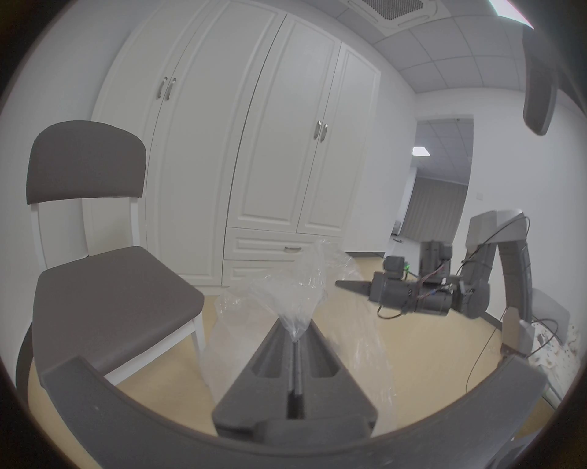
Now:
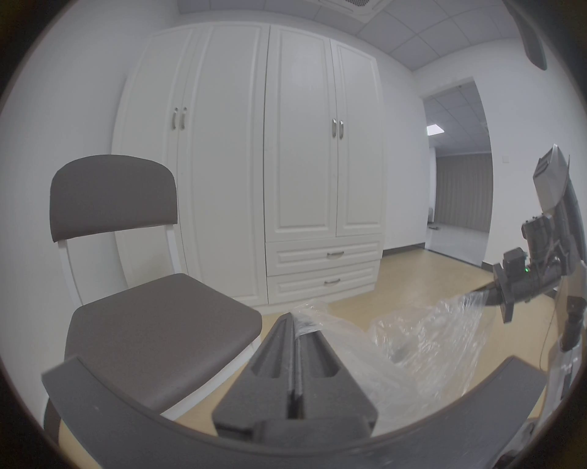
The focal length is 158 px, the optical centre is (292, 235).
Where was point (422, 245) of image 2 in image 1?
[381, 254]
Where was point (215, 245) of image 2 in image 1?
[177, 221]
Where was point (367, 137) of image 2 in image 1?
[347, 145]
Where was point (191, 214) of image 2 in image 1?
[159, 187]
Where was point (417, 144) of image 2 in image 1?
[399, 161]
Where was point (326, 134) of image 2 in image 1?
[307, 134]
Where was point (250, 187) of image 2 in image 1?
[221, 171]
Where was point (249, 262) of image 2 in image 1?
[208, 243]
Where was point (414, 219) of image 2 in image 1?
[378, 230]
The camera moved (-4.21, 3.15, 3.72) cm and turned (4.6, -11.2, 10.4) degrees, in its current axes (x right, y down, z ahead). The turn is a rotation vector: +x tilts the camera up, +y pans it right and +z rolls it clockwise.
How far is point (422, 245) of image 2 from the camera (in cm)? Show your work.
Match in image 1: (381, 254)
Lens distortion: too large to triangulate
Depth ≈ 202.8 cm
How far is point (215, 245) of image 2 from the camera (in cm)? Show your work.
Match in image 1: (177, 221)
Lens distortion: too large to triangulate
Depth ≈ 70.3 cm
